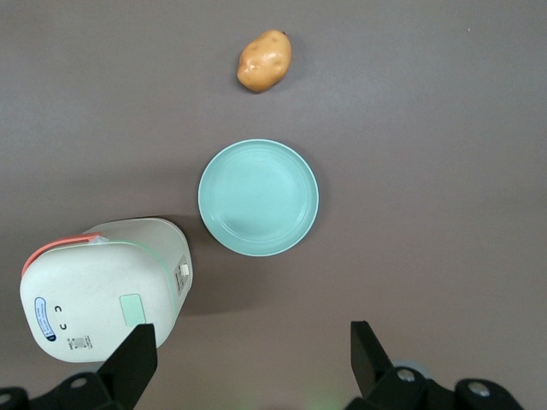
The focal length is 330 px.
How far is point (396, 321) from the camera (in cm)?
63.2
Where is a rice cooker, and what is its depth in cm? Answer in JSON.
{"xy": [102, 286], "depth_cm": 40.8}
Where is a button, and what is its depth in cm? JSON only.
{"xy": [130, 308], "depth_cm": 41.5}
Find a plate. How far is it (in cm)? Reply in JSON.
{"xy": [258, 197], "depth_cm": 56.8}
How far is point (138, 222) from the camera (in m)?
0.52
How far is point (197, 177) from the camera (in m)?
0.56
